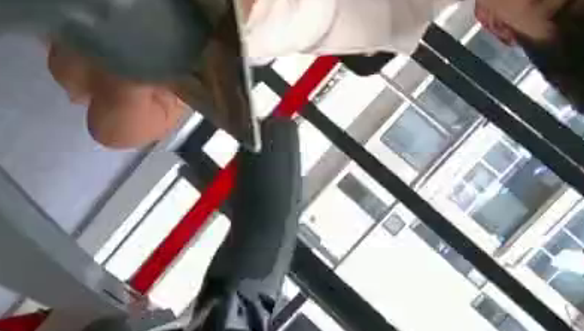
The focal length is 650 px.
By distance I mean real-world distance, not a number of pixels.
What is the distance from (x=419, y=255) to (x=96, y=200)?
1.685 m

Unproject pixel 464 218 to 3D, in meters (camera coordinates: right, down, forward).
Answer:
(0.834, 0.267, 3.311)

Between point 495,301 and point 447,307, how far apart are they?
22.2 centimetres

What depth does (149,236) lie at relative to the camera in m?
3.785

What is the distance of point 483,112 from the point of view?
3324 mm

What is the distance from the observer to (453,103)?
3372mm

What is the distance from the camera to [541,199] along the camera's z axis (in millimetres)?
3260

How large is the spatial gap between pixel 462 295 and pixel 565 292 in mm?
456

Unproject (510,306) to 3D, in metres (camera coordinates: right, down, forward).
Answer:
(1.039, 0.685, 3.236)

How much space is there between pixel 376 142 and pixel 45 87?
178.3cm

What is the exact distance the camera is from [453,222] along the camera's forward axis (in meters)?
3.318

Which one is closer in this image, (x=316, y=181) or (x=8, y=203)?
(x=8, y=203)

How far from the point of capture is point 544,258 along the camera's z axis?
3.232 meters

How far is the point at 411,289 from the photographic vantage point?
3.324 m

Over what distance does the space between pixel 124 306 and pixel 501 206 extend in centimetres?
250.8

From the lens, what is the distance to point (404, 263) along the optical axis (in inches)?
131.65

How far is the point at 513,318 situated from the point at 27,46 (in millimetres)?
2528

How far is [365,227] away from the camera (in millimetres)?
3397

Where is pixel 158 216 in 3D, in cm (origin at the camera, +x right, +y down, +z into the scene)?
(-79.5, 30.6, 375.5)

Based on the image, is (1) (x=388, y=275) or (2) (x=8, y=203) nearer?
(2) (x=8, y=203)
